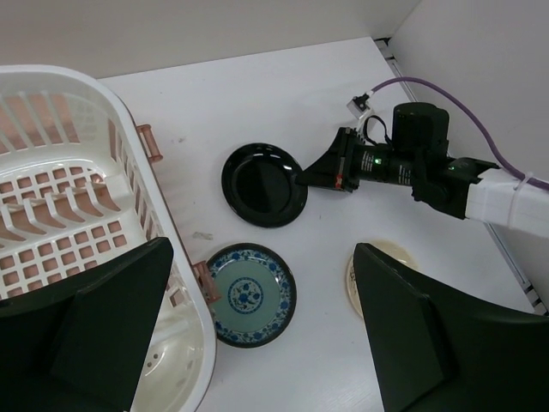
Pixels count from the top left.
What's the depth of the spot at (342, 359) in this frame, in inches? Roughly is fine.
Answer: ~20 in.
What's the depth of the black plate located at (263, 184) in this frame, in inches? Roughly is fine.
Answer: ~22 in.
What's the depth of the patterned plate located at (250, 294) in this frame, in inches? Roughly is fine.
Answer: ~20 in.
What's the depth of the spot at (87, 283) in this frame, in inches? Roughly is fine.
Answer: ~4 in.
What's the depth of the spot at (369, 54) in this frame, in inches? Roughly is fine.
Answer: ~30 in.
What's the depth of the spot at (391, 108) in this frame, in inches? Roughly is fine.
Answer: ~29 in.
